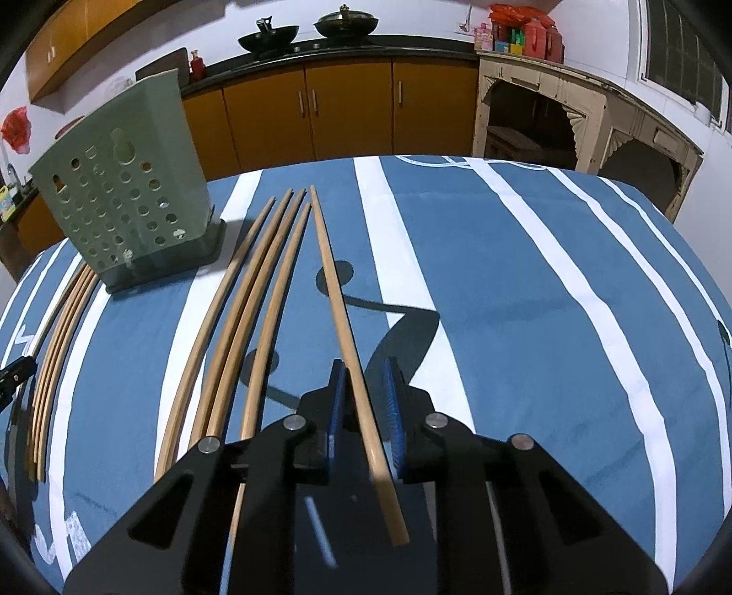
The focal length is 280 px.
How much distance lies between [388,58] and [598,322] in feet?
4.21

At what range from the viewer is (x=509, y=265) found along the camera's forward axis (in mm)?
178

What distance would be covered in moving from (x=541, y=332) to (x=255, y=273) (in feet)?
0.60

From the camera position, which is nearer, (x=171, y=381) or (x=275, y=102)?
(x=171, y=381)

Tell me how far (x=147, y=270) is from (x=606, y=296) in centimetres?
35.7

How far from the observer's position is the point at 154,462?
9.6cm

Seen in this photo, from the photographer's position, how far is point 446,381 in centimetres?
12.7

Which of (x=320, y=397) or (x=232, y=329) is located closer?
(x=320, y=397)

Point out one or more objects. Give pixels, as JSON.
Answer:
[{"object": "green perforated utensil holder", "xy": [124, 183]}]

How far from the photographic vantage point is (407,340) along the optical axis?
14.3 centimetres

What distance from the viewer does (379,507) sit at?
0.299 feet

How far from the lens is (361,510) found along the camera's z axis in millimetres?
91

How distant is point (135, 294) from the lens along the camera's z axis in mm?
174

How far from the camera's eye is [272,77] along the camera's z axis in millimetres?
894

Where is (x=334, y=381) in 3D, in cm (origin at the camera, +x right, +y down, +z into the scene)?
(-1.2, 3.2, 10.5)

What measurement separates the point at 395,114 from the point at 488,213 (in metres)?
1.18

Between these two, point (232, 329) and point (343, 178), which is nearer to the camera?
point (232, 329)

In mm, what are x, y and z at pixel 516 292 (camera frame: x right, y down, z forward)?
(96, -3, 161)
